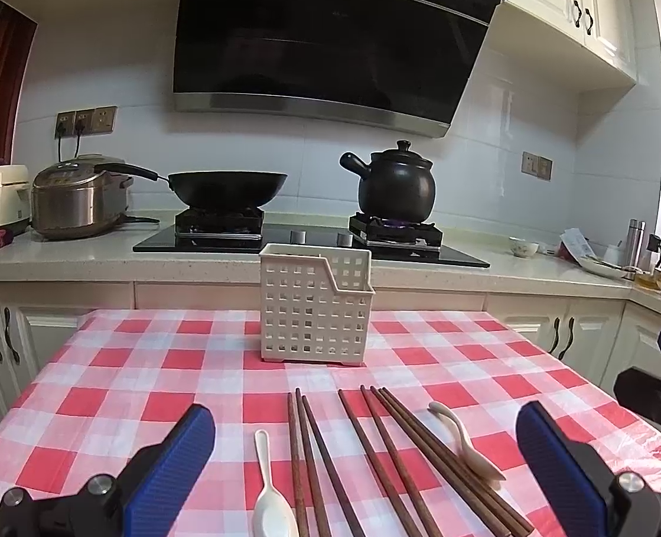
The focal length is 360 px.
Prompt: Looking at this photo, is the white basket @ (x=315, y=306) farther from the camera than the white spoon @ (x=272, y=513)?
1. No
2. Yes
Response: 2. Yes

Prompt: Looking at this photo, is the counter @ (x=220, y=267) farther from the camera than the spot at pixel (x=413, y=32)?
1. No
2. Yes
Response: 1. No

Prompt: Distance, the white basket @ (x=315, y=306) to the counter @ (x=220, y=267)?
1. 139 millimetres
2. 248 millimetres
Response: 2. 248 millimetres

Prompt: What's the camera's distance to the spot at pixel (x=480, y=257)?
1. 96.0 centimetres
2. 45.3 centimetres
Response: 1. 96.0 centimetres

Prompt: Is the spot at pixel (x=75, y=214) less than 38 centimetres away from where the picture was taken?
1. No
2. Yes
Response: 1. No

